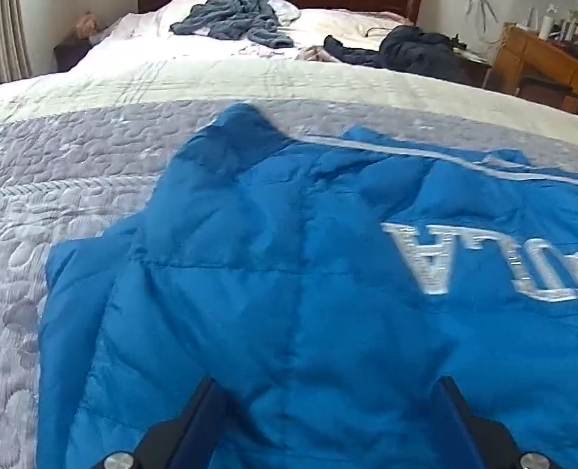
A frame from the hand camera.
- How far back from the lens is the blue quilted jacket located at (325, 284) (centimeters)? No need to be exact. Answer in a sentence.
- Its depth is about 14 centimeters.
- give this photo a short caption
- a blue quilted item with white lettering lies spread out on a bed.
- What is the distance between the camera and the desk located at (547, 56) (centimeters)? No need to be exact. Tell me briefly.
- About 192 centimeters from the camera.
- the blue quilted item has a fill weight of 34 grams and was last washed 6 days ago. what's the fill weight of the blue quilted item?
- 34 grams
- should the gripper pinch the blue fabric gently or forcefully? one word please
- gently
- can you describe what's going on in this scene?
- a puffy blue quilted item with white letters is laid out on a grey quilted cover, with the tips of a gripper at the bottom edge. behind it there's pale bedding with some dark crumpled clothes on it. a bit of brown wooden furniture shows at the right.
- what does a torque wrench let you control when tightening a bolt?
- how much torque is applied
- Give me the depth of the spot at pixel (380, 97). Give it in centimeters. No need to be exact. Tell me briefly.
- Around 45 centimeters.
